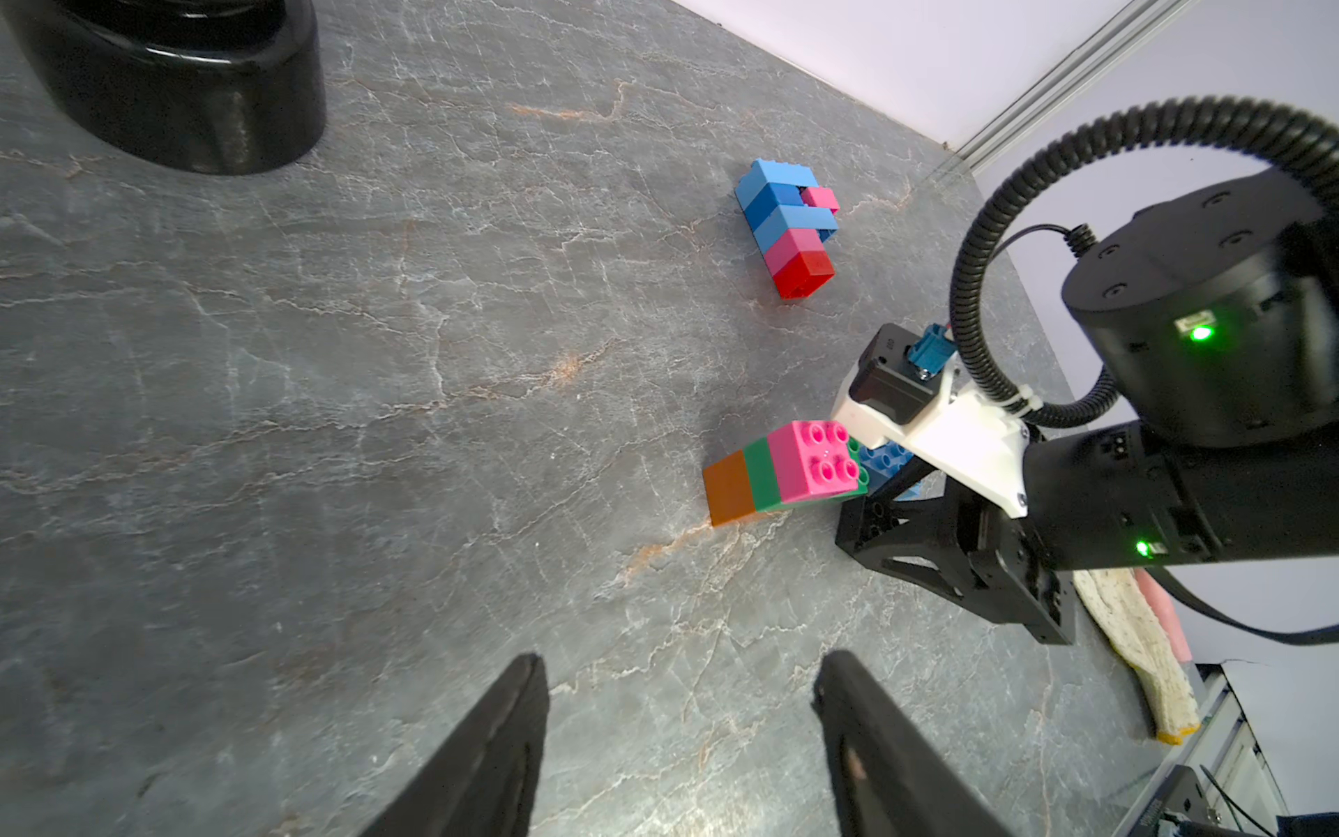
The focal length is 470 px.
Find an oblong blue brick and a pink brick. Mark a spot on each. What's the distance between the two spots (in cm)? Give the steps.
Oblong blue brick: at (788, 216), depth ≈ 35.3 cm
Pink brick: at (816, 469), depth ≈ 20.5 cm
Offset across the image ≈ 16.2 cm
Depth offset = 35.3 - 20.5 = 14.8 cm
Total distance = √(offset across the image² + depth offset²) = √(16.2² + 14.8²) = 21.9 cm
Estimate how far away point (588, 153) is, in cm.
31.5
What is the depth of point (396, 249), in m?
0.23
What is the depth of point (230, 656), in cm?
15.4
